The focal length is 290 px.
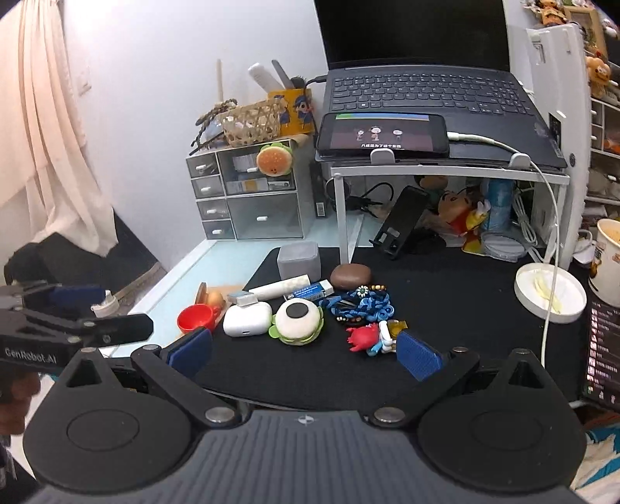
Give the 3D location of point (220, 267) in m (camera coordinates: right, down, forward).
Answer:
(-0.153, 0.010, 0.494)

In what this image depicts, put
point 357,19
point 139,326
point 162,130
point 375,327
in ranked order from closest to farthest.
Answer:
point 139,326 < point 375,327 < point 357,19 < point 162,130

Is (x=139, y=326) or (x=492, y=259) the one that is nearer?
(x=139, y=326)

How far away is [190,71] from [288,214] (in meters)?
0.467

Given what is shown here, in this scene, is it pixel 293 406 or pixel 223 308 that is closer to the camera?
pixel 293 406

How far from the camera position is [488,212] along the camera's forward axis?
430mm

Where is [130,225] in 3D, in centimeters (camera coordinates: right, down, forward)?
(-62.0, -12.7, 87.2)

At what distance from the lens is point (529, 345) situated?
0.233m

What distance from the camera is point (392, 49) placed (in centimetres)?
39.0

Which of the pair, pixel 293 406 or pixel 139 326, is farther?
pixel 293 406

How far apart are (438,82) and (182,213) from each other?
0.741 meters

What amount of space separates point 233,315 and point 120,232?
790mm

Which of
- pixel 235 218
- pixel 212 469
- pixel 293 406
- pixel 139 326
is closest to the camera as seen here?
pixel 212 469

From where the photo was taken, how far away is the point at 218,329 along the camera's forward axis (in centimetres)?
34.0

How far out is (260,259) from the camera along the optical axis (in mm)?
492

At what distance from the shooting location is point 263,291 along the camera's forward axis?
37.2 cm

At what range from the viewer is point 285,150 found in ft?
1.416

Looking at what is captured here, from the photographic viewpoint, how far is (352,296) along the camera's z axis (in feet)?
1.099

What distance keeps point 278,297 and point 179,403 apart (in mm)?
324

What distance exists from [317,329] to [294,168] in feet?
0.947

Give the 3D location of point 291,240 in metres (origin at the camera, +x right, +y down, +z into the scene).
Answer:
(-0.029, -0.041, 0.540)

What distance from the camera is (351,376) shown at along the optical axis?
25.7 cm

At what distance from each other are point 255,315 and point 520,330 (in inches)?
12.26
